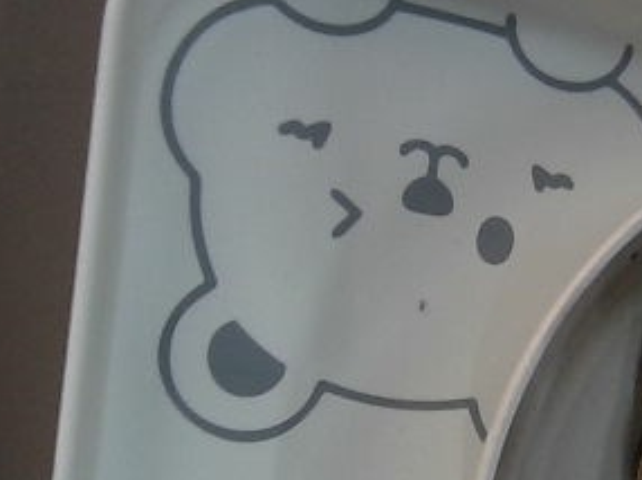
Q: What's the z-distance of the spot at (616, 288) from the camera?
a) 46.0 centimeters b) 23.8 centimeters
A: b) 23.8 centimeters
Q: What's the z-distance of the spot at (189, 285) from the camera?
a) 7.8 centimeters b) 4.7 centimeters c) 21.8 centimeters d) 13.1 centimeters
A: c) 21.8 centimeters
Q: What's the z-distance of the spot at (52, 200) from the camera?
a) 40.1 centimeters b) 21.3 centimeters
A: b) 21.3 centimeters
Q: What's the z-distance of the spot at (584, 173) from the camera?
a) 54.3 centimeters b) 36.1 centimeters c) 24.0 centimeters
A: c) 24.0 centimeters
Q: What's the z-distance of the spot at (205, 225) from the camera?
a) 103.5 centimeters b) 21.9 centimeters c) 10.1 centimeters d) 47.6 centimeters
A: b) 21.9 centimeters
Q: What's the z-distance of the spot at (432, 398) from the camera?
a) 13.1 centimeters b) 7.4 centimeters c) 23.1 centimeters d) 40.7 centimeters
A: c) 23.1 centimeters
